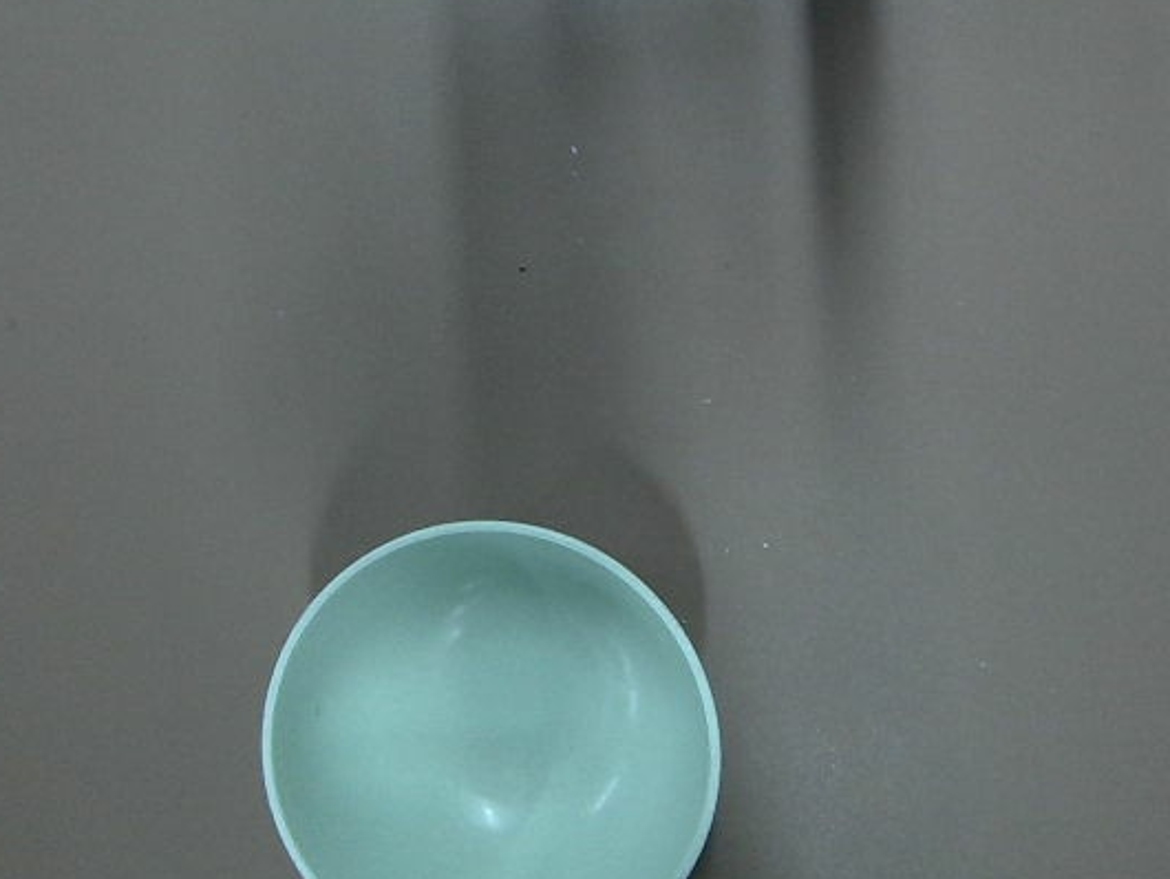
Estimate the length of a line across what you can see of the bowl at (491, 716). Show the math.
Physical size: about 13.2 cm
Edges: (266, 704), (711, 704)
Size in the image = 711 - 266 = 445 px
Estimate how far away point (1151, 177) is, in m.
0.33
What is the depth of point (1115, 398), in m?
0.34
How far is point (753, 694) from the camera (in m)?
0.35
